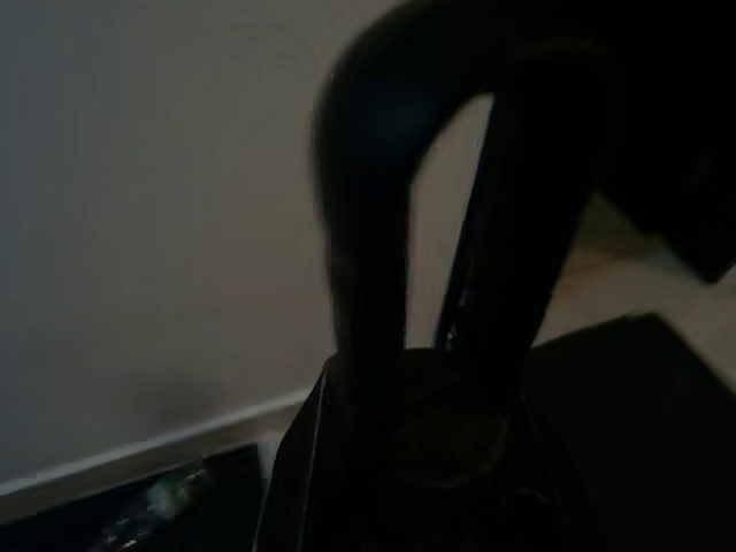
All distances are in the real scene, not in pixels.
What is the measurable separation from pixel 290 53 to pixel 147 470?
709 millimetres

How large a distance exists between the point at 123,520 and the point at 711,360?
1.091 meters

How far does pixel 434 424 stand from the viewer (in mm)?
71

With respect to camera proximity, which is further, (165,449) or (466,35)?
(165,449)

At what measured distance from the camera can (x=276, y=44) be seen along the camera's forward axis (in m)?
0.417

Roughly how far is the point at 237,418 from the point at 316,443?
769 millimetres

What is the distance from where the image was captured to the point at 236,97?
1.414ft

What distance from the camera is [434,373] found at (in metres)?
0.076

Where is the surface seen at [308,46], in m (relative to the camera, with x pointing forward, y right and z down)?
(0.426, -0.055, -0.205)

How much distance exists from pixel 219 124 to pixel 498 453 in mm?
439

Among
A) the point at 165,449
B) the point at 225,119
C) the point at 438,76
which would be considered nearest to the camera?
the point at 438,76

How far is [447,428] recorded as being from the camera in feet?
0.230

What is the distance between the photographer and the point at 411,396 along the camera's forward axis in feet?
0.241

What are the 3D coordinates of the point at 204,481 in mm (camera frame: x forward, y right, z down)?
(787, -279, 358)

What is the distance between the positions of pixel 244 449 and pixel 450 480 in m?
0.845

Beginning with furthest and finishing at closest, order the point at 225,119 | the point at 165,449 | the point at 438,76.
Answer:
the point at 165,449, the point at 225,119, the point at 438,76

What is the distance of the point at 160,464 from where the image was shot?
779mm

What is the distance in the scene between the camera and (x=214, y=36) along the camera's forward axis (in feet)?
1.306

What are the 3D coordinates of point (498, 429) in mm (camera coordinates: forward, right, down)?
(70, 20, 24)

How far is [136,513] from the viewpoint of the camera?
0.750m

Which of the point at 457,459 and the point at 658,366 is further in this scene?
the point at 658,366
